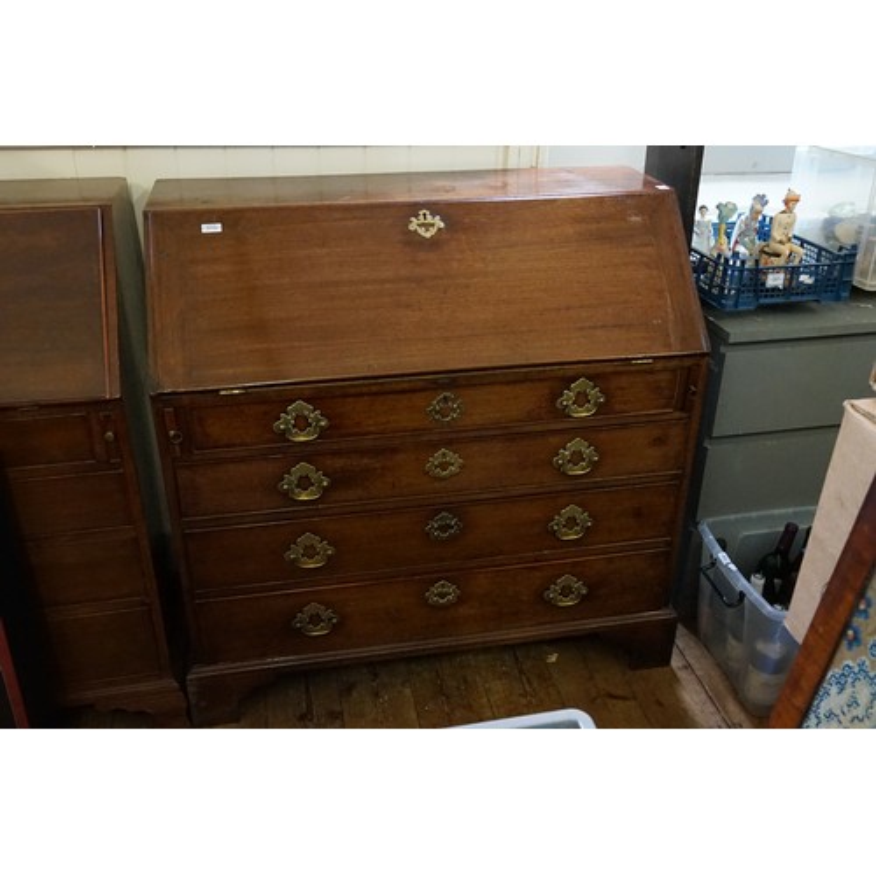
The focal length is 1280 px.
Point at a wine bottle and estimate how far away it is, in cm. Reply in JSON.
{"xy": [777, 565], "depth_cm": 275.2}
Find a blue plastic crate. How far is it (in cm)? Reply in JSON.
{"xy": [773, 279], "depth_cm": 264.5}
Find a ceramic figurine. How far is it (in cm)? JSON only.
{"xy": [784, 233], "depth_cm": 264.7}
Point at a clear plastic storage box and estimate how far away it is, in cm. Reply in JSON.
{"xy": [743, 607], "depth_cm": 266.4}
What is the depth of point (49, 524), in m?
2.369
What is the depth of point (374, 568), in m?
2.571
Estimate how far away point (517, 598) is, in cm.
267.7
